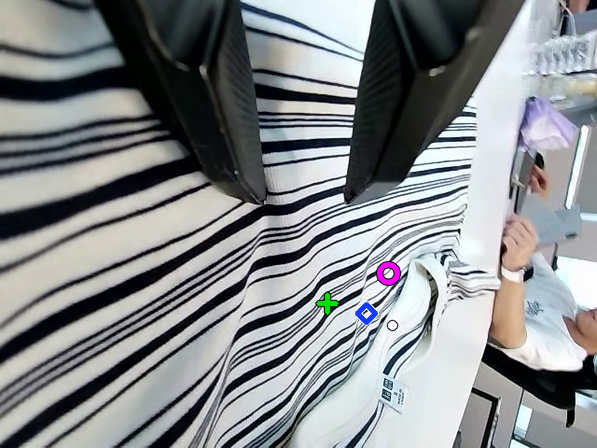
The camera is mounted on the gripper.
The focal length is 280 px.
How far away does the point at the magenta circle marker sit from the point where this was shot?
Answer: approximately 213 millimetres
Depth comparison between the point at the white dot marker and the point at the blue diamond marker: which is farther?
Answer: the point at the white dot marker
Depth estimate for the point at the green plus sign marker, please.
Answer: approximately 154 millimetres
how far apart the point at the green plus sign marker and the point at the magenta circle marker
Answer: approximately 79 millimetres
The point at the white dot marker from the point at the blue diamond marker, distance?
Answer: approximately 51 millimetres
